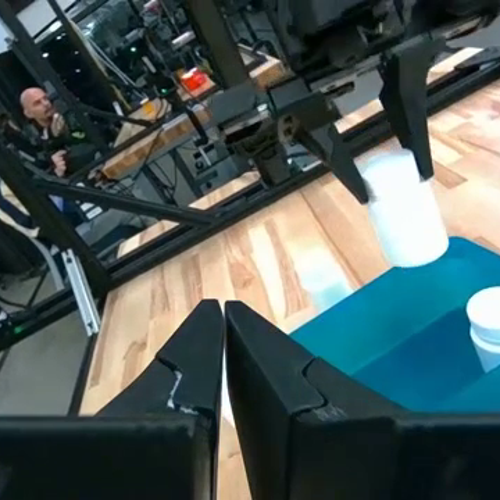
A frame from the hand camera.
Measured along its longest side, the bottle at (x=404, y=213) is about 7.7 centimetres.
